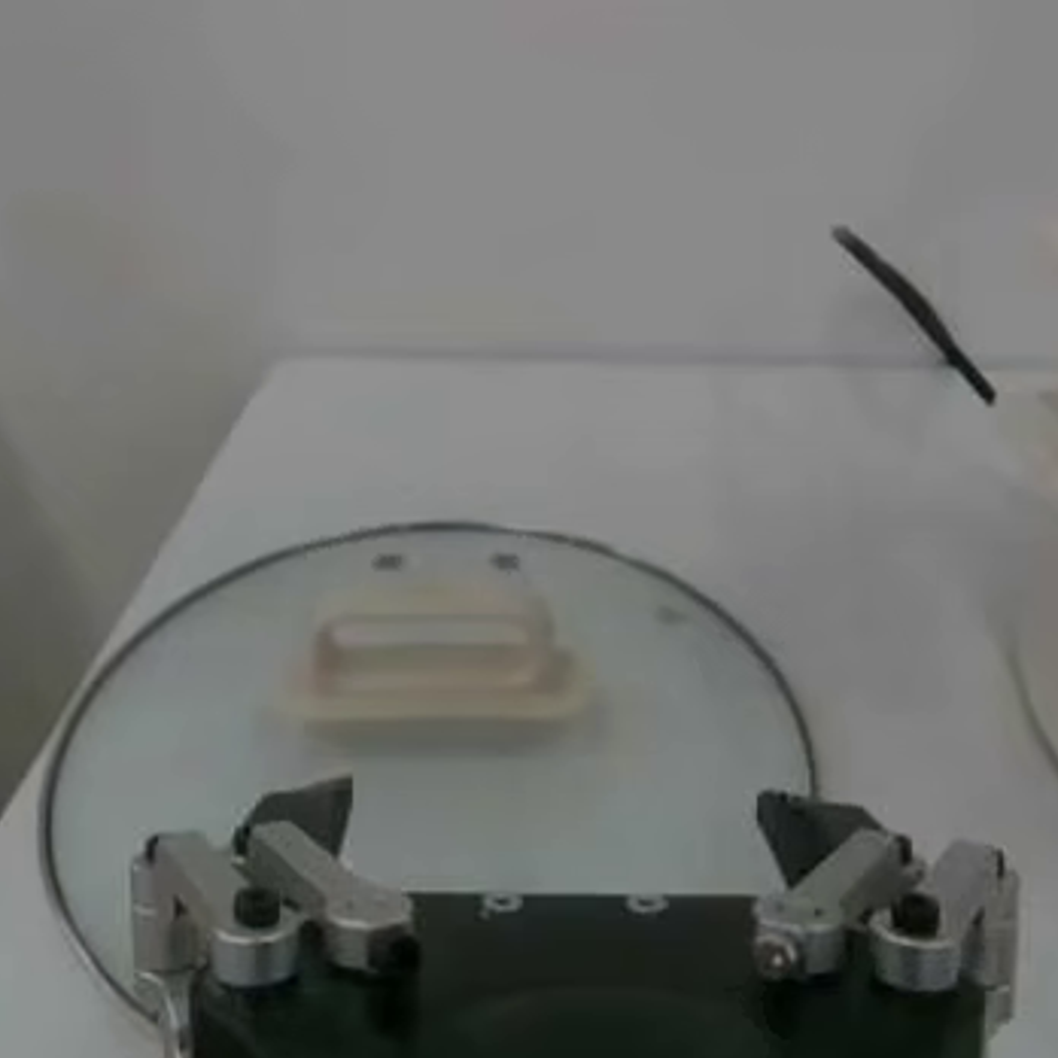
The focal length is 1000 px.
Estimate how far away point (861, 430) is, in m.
0.588
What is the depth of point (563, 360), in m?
0.662
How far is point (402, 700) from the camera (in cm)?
35.5
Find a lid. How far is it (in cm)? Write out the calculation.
Location: (554, 715)
Opposite edges: (44, 797), (775, 675)
Span in pixels = √((775 − 44)² + (797 − 675)²) = 741 px
Physical span ≈ 28.4 cm
Depth = focal length × physical span / span in pixels = 1000 × 28.4 / 741 = 38.3 cm
